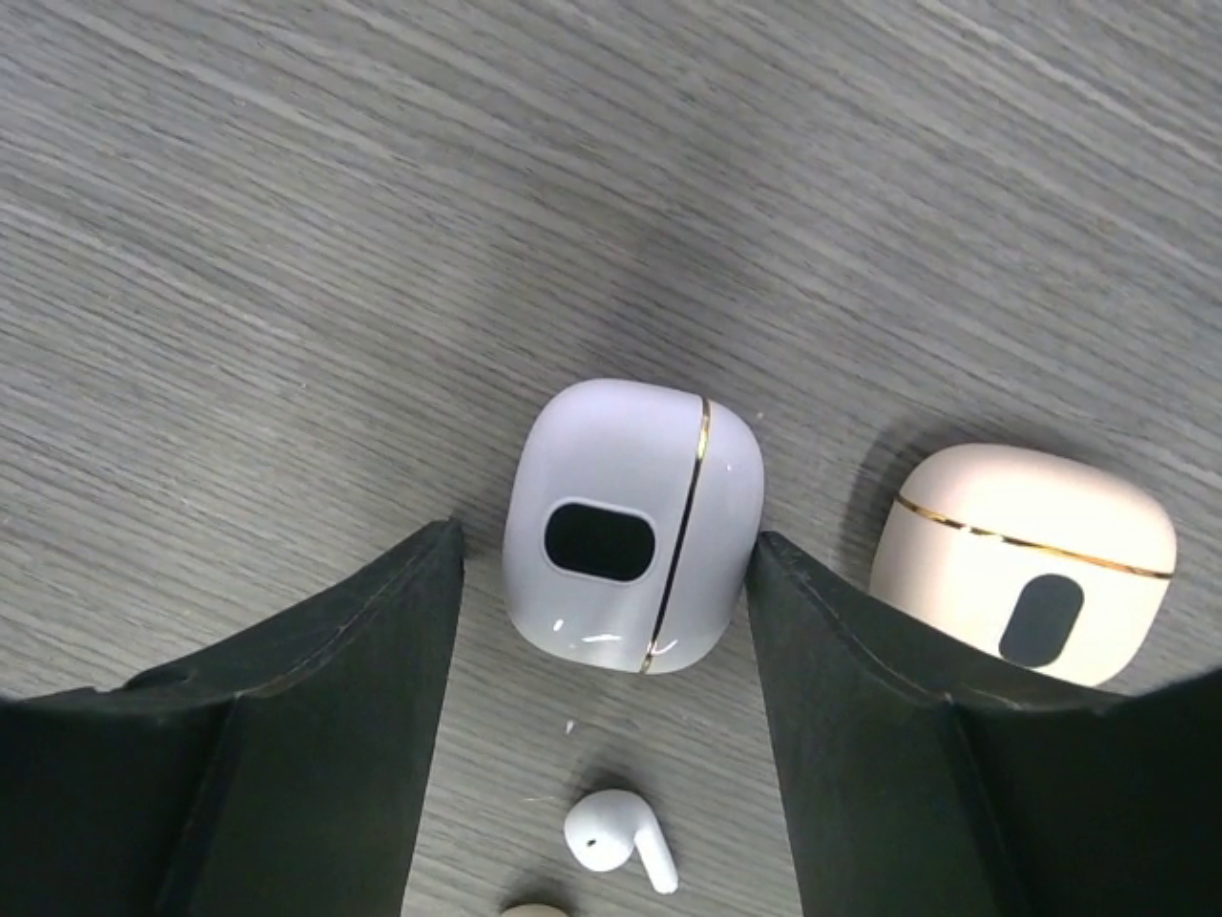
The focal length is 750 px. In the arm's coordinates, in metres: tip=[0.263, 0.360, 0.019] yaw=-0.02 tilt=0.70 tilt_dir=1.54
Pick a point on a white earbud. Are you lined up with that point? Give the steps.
White earbud: at (613, 822)
Spot straight below the gripper: (599, 547)
Offset right in the image ≈ 0.003 m
Offset up in the image ≈ -0.060 m
Image right, in the arm's axes = (cos(yaw), sin(yaw)) = (cos(-0.02), sin(-0.02)) = (1.000, -0.020)
Image up, in the arm's axes = (-sin(yaw), cos(yaw)) = (0.020, 1.000)
Move = offset right · image right + offset up · image up = 0.003 · (1.000, -0.020) + (-0.060) · (0.020, 1.000) = (0.002, -0.060) m
Target = tip + move = (0.263, 0.360) + (0.002, -0.060) = (0.265, 0.300) m
Distance to move = √(0.002² + (-0.060)²) = 0.060 m
Lined up (within 0.02 m)? 0.060 ≥ 0.02, so no
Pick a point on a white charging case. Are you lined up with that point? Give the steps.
White charging case: at (638, 488)
Spot straight below the gripper: (599, 547)
Offset right in the image ≈ 0.007 m
Offset up in the image ≈ 0.017 m
Image right, in the arm's axes = (cos(yaw), sin(yaw)) = (cos(-0.02), sin(-0.02)) = (1.000, -0.020)
Image up, in the arm's axes = (-sin(yaw), cos(yaw)) = (0.020, 1.000)
Move = offset right · image right + offset up · image up = 0.007 · (1.000, -0.020) + 0.017 · (0.020, 1.000) = (0.007, 0.017) m
Target = tip + move = (0.263, 0.360) + (0.007, 0.017) = (0.270, 0.377) m
Distance to move = √(0.007² + 0.017²) = 0.018 m
Lined up (within 0.02 m)? 0.018 < 0.02, so yes
